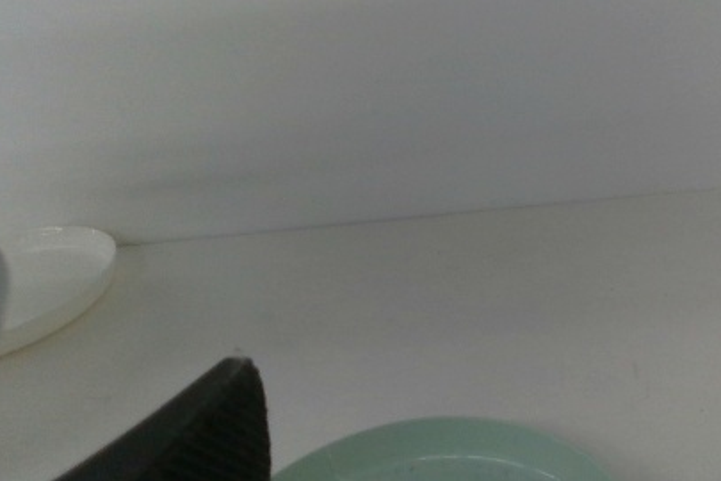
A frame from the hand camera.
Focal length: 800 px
Query: What planar nudge makes the fingers point straight at the green bowl at x=426, y=471 in cm?
Result: 2.5 cm left; 17.7 cm down
Query: How far to go forward till I'm level with the green bowl at x=426, y=471 in cm?
Result: 21.6 cm
